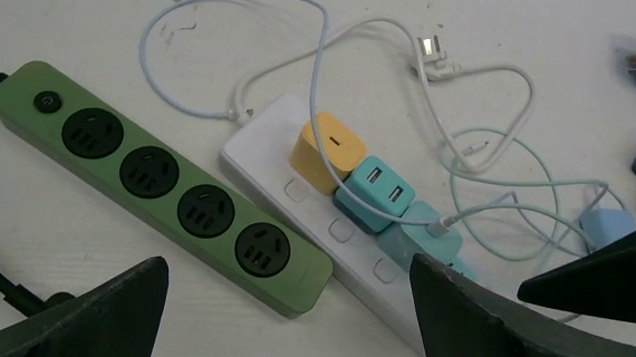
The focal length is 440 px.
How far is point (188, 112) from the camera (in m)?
0.34
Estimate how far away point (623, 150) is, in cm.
46.1
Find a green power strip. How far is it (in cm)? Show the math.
Position in the image: (40, 104)
Opposite edges: (6, 80), (320, 295)
Apparent size = sqrt((320 - 6)^2 + (295 - 80)^2) = 381 px
Real size ≈ 24.5 cm
Depth = focal length * real size / apparent size = 440 * 24.5 / 381 = 28.3 cm
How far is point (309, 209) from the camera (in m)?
0.30
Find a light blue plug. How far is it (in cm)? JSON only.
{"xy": [372, 182], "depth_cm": 27.3}
